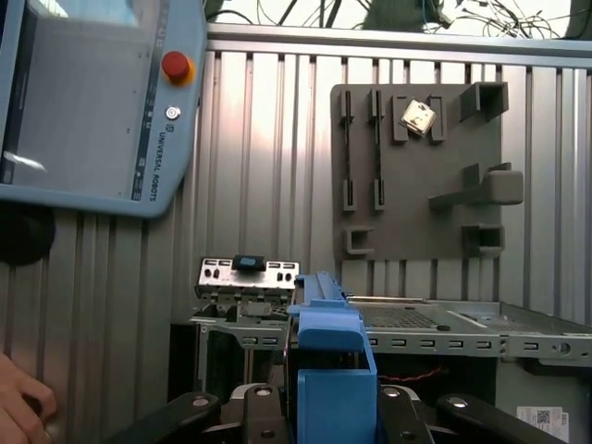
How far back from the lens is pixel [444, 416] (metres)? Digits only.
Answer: 0.103
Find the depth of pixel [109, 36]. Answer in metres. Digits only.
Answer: 0.422
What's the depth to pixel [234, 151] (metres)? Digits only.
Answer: 0.452
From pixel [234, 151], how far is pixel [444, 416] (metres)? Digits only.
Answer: 0.397
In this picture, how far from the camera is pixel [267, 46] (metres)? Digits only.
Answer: 0.458
